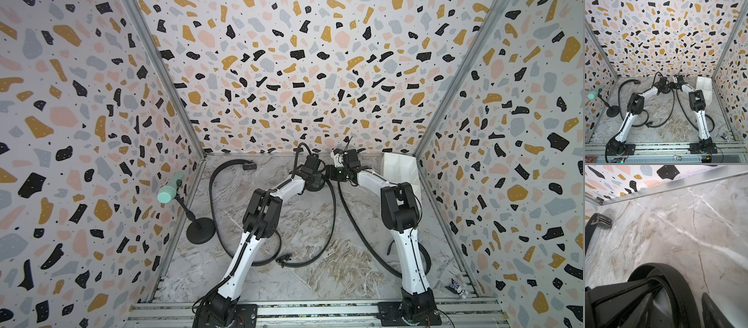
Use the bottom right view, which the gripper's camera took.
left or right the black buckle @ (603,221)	left
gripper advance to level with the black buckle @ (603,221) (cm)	25
